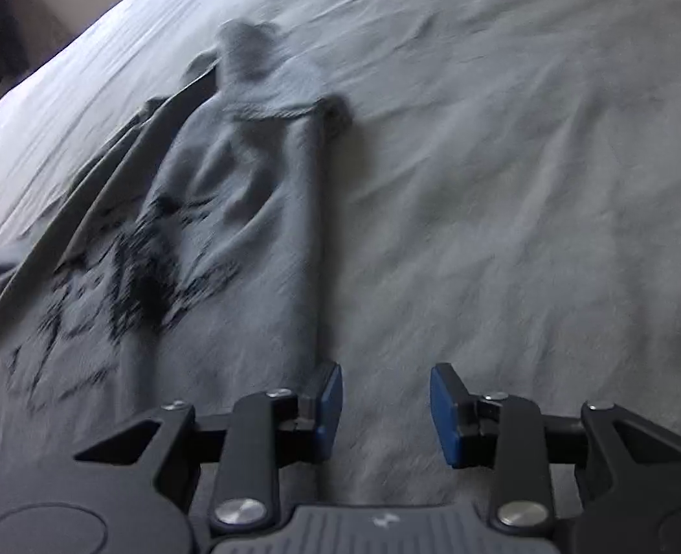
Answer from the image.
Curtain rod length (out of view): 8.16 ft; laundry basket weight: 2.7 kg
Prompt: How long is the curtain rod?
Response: The curtain rod is 8.16 ft long.

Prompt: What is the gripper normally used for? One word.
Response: Grasping

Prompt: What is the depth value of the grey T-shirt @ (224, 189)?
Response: 28.8 cm

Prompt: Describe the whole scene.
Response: A grey garment with a dark printed design lies on the left side of a wrinkled, pale grey sheet. A black two-jawed gripper with blue pads reaches in from the bottom of the view. The lighting is fairly dim.

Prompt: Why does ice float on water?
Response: Ice floats because it is less dense than liquid water.

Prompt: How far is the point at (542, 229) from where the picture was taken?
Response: 17.4 cm

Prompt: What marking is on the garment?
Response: A dark, sketchy print

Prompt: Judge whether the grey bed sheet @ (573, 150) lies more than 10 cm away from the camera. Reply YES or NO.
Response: YES

